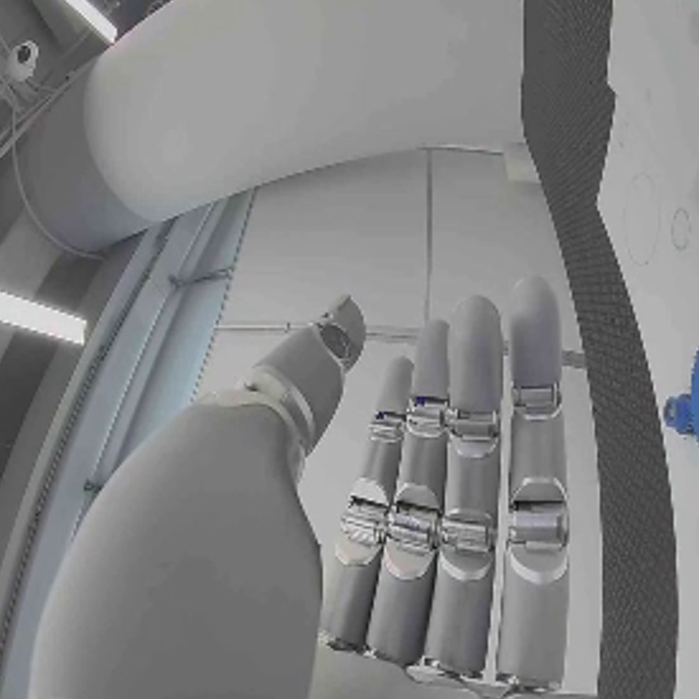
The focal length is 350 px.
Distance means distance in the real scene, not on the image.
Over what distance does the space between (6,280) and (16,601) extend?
4.519 feet

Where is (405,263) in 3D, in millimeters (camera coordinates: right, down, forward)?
(227, -284, 1414)

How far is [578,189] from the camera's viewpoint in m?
0.372

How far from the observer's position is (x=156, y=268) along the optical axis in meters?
2.176

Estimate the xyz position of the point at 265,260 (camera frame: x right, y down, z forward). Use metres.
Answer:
(-0.391, -0.349, 1.624)

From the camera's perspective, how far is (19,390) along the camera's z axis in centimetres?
133.9

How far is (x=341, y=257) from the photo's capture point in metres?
1.506

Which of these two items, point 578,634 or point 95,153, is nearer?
point 578,634

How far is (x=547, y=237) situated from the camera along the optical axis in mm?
1340

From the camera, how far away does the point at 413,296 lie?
4.357 ft

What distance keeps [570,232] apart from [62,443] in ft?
6.988

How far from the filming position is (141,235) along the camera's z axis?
80.79 inches

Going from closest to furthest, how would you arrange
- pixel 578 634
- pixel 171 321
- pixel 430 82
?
1. pixel 578 634
2. pixel 430 82
3. pixel 171 321

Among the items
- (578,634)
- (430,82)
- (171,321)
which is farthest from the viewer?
(171,321)

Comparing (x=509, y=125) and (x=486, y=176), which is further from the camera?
(x=486, y=176)

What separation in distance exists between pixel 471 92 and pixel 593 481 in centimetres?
107.8

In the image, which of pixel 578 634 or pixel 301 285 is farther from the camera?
pixel 301 285

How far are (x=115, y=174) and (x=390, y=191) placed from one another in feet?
4.338

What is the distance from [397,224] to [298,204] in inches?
21.78

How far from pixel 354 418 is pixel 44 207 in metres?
1.922

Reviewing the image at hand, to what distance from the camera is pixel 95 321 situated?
167.8cm

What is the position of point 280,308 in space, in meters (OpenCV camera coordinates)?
(-0.286, -0.142, 1.449)

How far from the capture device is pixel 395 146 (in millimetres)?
1350
